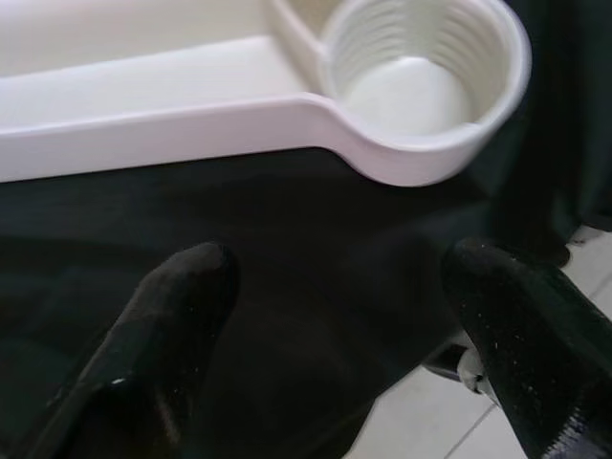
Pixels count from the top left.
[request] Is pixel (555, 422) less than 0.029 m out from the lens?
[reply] No.
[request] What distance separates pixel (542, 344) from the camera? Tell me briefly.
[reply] Roughly 0.064 m from the viewpoint.
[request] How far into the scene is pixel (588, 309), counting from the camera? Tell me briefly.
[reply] About 0.063 m from the camera.
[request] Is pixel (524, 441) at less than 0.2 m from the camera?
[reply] Yes.
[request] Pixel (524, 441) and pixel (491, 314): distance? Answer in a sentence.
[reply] My estimate is 0.023 m.
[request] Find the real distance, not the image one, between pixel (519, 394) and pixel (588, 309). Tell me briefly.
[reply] 0.020 m
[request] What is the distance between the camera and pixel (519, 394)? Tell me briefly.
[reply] Around 0.070 m.
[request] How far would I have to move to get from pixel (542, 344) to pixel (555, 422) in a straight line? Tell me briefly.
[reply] Straight line: 0.012 m.
